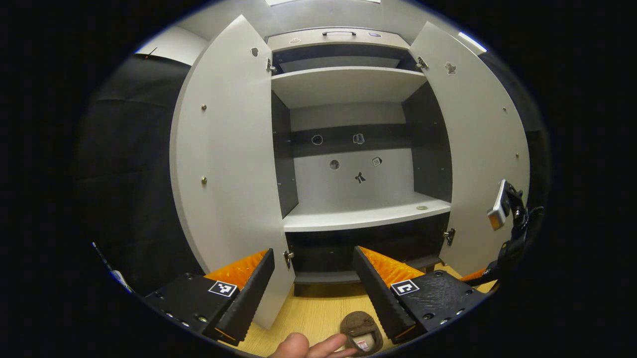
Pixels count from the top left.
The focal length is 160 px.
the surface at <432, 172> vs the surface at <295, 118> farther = The surface at <295, 118>
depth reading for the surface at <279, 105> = 48.0 centimeters
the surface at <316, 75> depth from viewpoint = 35.5 centimeters
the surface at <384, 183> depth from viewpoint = 59.0 centimeters
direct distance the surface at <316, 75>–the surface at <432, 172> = 49.5 centimeters
